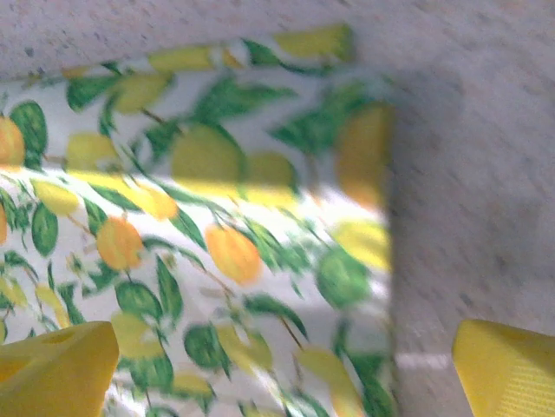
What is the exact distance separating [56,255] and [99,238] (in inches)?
1.18

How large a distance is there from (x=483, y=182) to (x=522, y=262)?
0.090 feet

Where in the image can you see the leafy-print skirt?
(218,218)

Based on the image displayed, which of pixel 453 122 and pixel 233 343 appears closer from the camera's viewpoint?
pixel 453 122

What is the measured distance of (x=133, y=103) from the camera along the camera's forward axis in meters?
0.099

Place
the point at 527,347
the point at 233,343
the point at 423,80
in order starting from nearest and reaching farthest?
1. the point at 527,347
2. the point at 423,80
3. the point at 233,343

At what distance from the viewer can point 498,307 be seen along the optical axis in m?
0.107

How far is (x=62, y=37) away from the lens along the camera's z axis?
13.5 centimetres

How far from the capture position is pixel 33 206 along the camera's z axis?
0.482 feet

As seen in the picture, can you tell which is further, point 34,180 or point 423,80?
point 34,180

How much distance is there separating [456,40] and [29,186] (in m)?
0.166

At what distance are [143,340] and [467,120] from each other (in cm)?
14.7

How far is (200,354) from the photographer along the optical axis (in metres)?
0.137

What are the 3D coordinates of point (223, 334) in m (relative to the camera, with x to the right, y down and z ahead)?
(-0.021, 0.047, 0.130)

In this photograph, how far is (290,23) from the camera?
0.345 ft

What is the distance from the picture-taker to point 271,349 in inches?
4.82

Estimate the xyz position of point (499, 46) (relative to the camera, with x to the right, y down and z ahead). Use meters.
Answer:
(0.059, -0.044, 0.089)

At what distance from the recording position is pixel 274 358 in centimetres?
12.3
